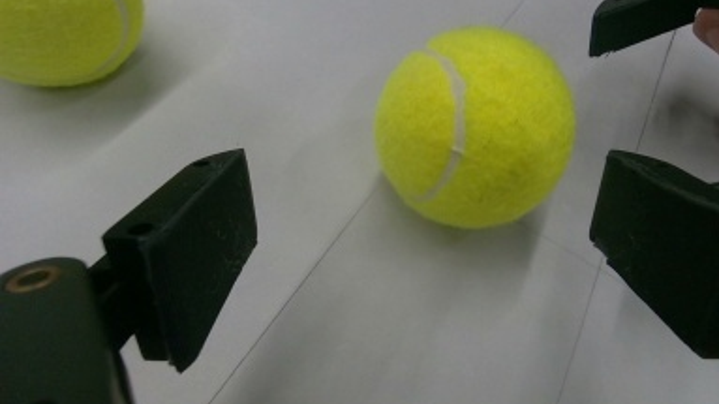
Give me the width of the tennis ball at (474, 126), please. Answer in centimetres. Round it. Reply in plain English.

Close to 6 cm.

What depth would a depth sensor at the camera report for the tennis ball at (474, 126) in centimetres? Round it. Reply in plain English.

It's 11 cm away.

